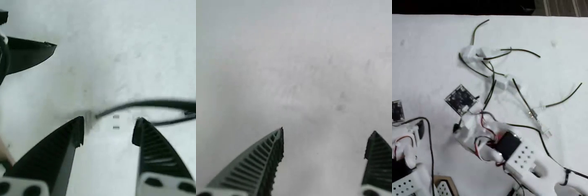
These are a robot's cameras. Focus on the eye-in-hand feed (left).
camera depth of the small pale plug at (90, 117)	8.9 in
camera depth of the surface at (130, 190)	8.1 in
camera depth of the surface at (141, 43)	9.9 in
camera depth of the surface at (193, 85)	9.2 in
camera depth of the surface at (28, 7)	10.7 in
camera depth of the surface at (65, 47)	9.9 in
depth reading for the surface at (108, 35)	10.1 in
